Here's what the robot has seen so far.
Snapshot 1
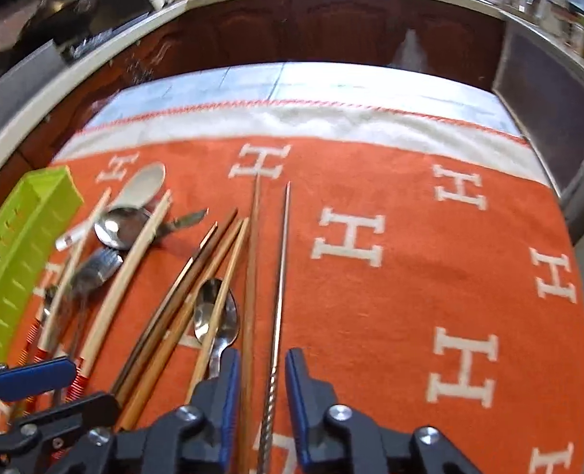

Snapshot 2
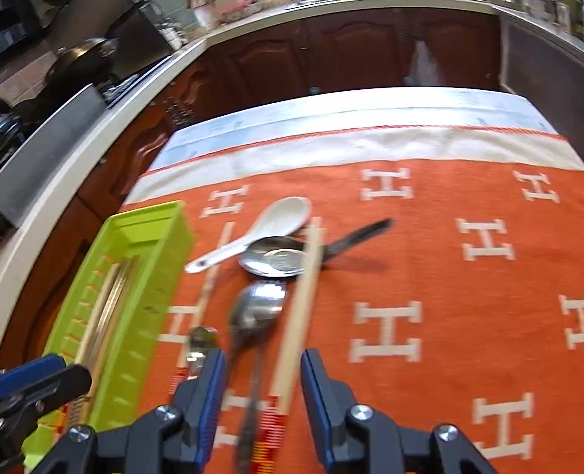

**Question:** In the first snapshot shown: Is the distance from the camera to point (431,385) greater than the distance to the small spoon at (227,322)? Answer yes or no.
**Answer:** no

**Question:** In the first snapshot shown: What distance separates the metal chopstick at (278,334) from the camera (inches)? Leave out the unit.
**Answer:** 6.3

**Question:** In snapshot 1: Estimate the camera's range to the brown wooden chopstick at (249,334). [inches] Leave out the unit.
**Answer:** 6.3

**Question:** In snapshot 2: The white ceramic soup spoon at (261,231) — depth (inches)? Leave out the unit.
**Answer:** 10.3

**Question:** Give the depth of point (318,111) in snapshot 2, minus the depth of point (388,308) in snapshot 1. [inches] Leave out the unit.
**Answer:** 9.9

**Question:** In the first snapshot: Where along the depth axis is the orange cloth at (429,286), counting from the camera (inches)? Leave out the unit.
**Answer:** 6.6

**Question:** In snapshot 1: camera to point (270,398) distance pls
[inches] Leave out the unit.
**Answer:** 5.5

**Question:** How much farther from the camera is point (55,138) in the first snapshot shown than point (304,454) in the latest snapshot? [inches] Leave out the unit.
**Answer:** 10.9

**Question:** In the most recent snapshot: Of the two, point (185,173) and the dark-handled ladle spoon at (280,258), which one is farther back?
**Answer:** point (185,173)

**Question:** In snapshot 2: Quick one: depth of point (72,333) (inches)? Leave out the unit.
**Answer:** 9.0

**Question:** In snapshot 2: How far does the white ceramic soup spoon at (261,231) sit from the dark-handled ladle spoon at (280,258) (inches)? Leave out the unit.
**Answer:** 1.5

